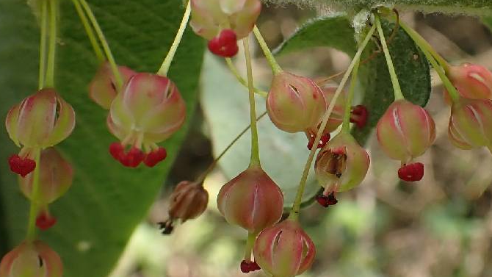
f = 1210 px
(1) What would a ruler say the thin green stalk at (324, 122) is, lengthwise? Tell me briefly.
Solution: It measures roughly 1.8 cm.
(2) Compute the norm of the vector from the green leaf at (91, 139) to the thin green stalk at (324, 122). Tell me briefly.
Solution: About 4.6 cm, straight-line.
